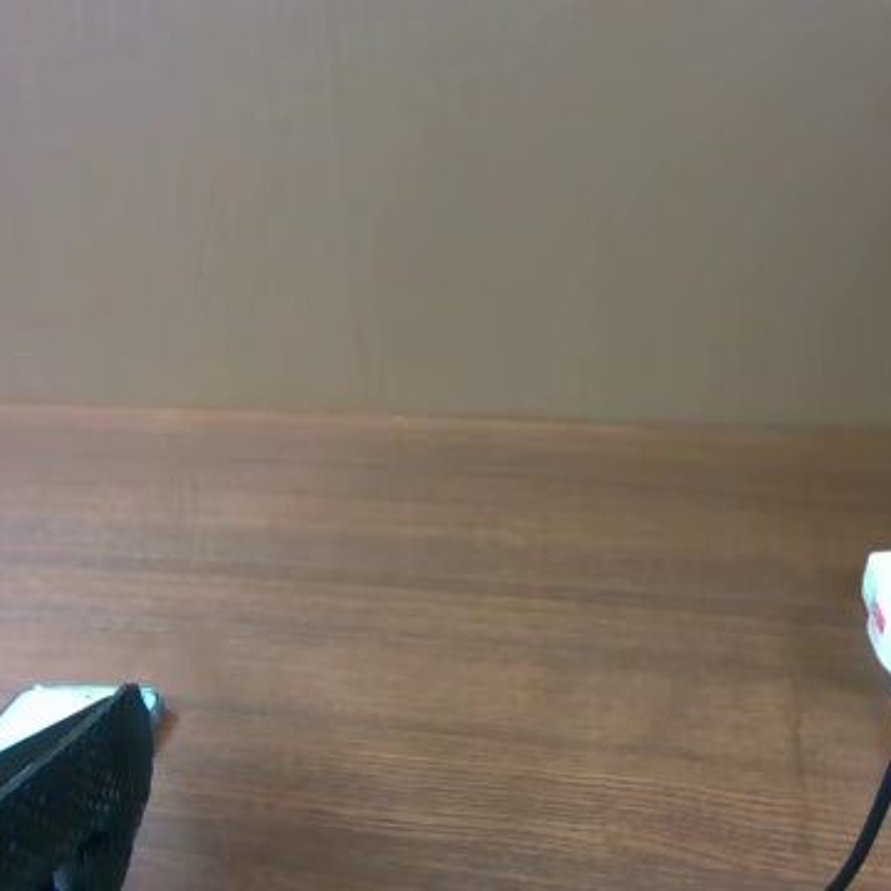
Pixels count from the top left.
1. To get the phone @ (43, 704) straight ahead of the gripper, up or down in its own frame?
It's down in the gripper's frame.
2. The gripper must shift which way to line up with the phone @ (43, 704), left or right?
left
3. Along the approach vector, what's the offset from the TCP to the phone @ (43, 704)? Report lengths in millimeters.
Roughly 200 mm ahead of the tips.
